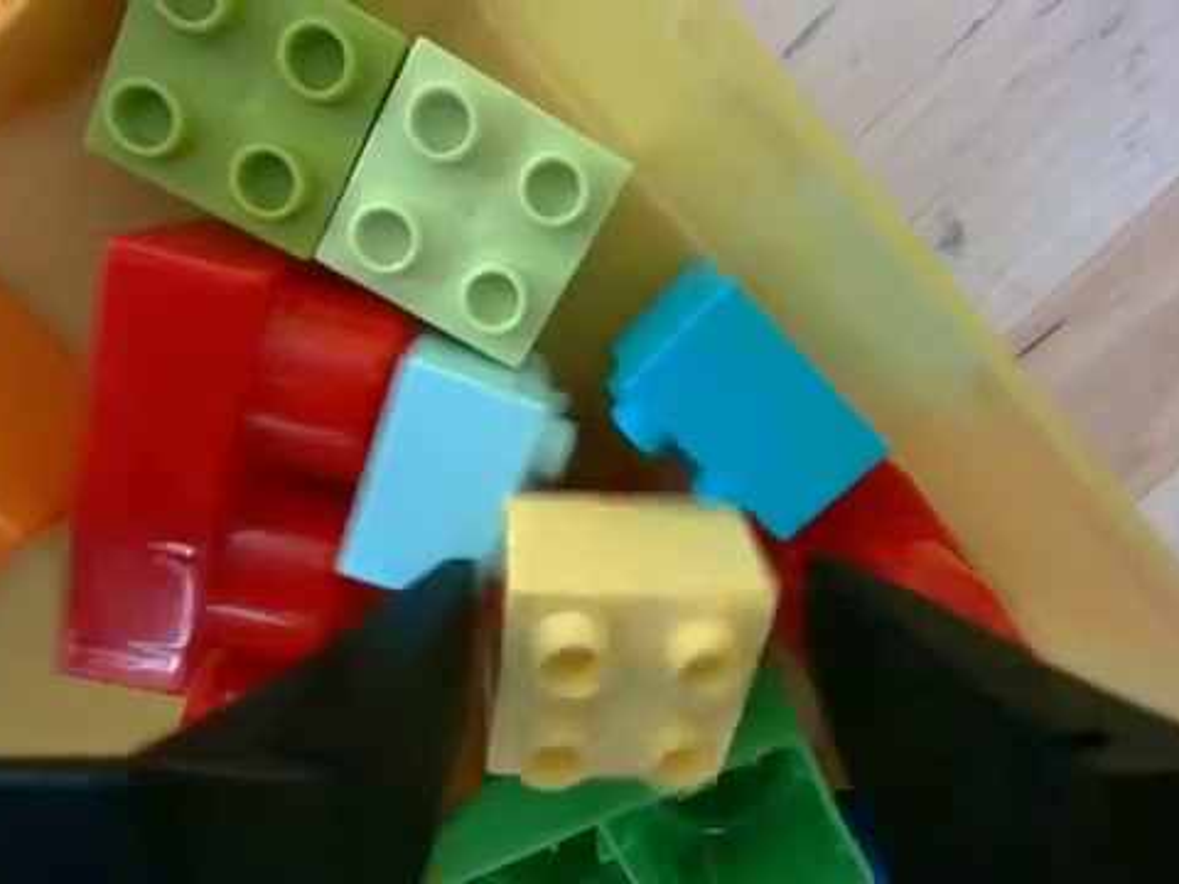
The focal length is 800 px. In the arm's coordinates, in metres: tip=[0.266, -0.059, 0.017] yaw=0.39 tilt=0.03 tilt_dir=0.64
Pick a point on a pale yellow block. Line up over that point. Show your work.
Pale yellow block: at (600, 644)
Spot straight below the gripper: (640, 588)
Gap right in the image ≈ -0.007 m
Gap up in the image ≈ 0.005 m (measured in the arm's xy plane; from this camera angle, the point appears below the landing spot)
Image right, in the arm's axes = (cos(yaw), sin(yaw)) = (cos(0.39), sin(0.39)) = (0.925, 0.380)
Image up, in the arm's axes = (-sin(yaw), cos(yaw)) = (-0.380, 0.925)
Move = gap right × image right + gap up × image up = -0.007 × (0.925, 0.380) + 0.005 × (-0.380, 0.925) = (-0.008, 0.002) m
Target = tip + move = (0.266, -0.059) + (-0.008, 0.002) = (0.258, -0.057) m
Distance to move = √((-0.008)² + 0.002²) = 0.008 m
Already lined up (within 0.02 m)? 0.008 < 0.02, so yes
